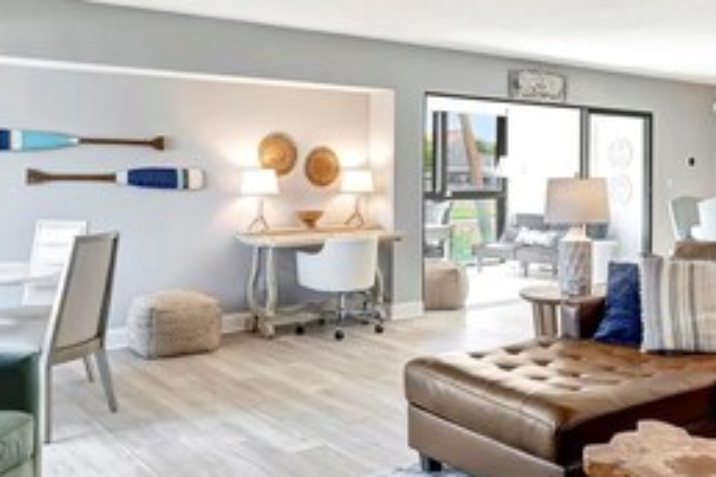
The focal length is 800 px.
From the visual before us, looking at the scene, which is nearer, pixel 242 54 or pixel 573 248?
pixel 573 248

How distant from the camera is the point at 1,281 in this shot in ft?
13.8

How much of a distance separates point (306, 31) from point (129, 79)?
4.20ft

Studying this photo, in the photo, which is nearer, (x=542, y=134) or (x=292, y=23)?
(x=292, y=23)

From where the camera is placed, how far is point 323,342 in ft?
19.5

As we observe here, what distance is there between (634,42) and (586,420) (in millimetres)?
4549

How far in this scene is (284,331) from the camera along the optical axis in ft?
20.7

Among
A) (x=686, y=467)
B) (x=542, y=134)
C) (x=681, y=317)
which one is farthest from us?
(x=542, y=134)

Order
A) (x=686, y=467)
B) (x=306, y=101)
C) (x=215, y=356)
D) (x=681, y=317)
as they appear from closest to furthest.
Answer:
(x=686, y=467)
(x=681, y=317)
(x=215, y=356)
(x=306, y=101)

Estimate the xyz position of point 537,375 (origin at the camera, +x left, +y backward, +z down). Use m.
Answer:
(-0.69, -2.98, 0.52)

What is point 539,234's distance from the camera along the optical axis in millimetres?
8242

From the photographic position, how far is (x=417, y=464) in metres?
3.33

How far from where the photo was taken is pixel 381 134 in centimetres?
669

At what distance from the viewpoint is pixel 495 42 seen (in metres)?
6.34

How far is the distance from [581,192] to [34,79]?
3.68 meters

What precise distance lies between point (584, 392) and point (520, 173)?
6.03m

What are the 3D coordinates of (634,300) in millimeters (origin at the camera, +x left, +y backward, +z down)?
(-1248, -3439, 279)

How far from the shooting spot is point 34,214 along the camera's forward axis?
576 centimetres

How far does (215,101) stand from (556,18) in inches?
104

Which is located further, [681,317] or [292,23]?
[292,23]

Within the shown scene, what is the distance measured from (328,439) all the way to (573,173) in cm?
503

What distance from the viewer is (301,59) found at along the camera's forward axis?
600 centimetres

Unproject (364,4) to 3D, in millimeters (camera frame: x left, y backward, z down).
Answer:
(-72, -5024, -1488)
